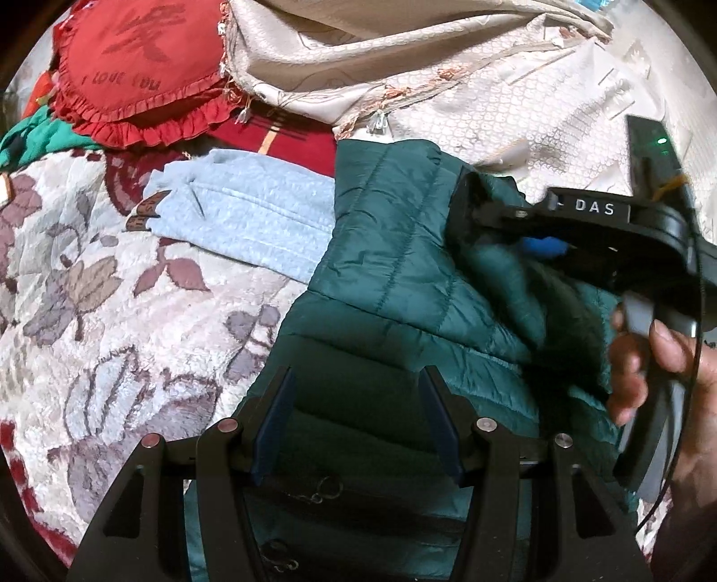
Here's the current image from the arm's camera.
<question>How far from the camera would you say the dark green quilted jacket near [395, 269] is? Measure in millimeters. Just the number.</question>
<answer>202</answer>
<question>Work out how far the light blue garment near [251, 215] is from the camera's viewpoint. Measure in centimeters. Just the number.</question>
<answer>23.8</answer>
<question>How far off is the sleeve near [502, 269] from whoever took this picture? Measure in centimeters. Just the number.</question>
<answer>18.6</answer>
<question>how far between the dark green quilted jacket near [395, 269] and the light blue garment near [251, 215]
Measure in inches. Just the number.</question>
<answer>5.7</answer>
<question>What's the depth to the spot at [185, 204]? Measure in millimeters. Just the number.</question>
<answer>209</answer>
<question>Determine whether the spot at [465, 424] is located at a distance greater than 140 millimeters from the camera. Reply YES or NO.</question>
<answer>NO</answer>
